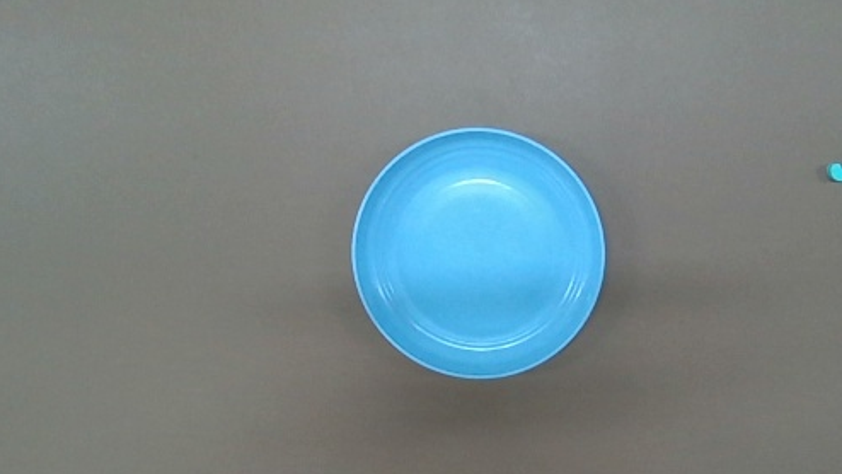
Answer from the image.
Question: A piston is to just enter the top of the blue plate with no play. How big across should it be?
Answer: approximately 19 cm

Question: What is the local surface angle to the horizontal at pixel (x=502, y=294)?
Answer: approximately 2 degrees

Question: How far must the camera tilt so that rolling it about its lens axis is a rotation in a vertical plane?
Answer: approximately 79 degrees

